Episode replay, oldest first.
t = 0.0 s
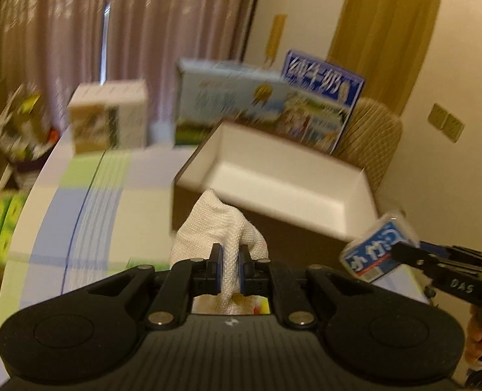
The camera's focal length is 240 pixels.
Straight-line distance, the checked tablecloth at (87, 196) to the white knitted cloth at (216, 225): 38.1 cm.
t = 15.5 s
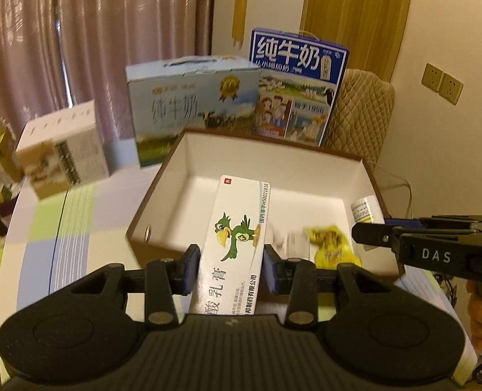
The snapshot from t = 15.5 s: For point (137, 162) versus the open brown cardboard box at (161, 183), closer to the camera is the open brown cardboard box at (161, 183).
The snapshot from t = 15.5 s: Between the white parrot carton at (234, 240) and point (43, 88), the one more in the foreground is the white parrot carton at (234, 240).
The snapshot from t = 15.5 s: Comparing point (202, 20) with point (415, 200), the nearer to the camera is point (415, 200).
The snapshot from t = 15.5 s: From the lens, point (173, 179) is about 39.8 cm away.
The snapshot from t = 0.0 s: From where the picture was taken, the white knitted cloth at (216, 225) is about 14.3 cm away.
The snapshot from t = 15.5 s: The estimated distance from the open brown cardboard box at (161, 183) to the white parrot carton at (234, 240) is 22.9 cm.
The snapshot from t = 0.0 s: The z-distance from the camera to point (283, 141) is 50.8 cm.
